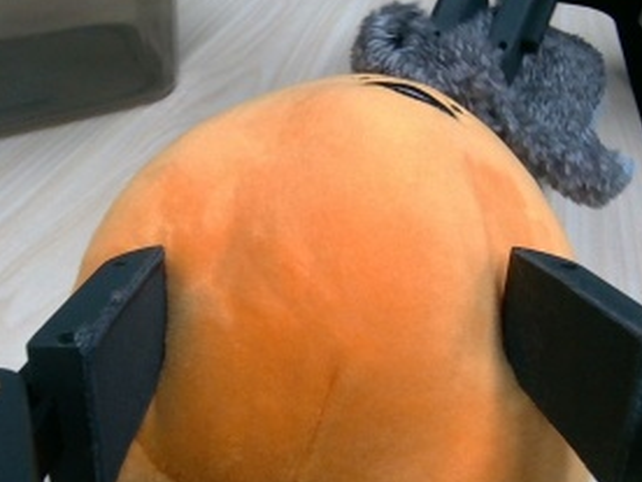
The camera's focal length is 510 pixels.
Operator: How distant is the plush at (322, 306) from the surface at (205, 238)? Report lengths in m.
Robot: 0.025 m
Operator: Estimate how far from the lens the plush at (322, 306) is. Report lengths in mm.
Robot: 85 mm
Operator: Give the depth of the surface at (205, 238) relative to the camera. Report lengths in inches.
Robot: 3.6 in
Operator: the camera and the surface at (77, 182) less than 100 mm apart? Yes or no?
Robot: no
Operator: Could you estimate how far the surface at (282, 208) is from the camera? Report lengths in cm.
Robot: 8.9 cm
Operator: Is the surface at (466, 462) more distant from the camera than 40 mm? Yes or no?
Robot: yes
